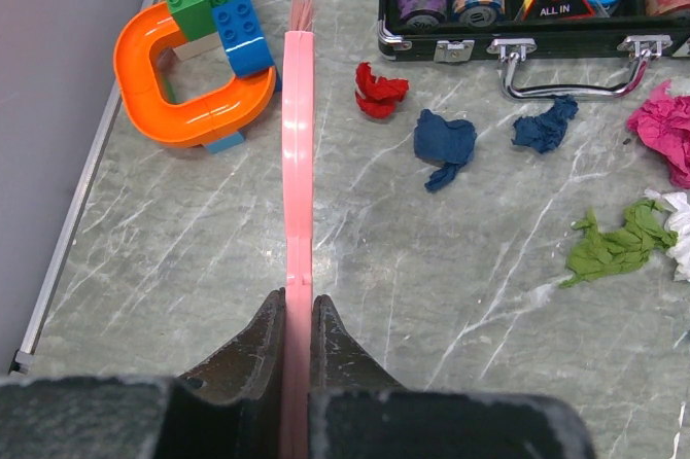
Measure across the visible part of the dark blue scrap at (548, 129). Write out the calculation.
True size: about 2.8 cm
Edges: (540, 115), (557, 146)
Size in pixels = sqrt((557 - 540)^2 + (146 - 115)^2) = 35 px
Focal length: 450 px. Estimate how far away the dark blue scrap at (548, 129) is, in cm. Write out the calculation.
Distance = focal length * true size / size in pixels = 450 * 2.8 / 35 = 36.0 cm
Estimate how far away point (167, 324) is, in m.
0.37
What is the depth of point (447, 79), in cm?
37.4
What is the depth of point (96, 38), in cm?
40.5
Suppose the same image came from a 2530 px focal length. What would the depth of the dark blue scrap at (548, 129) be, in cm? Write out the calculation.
Distance = focal length * true size / size in pixels = 2530 * 2.8 / 35 = 202.4 cm
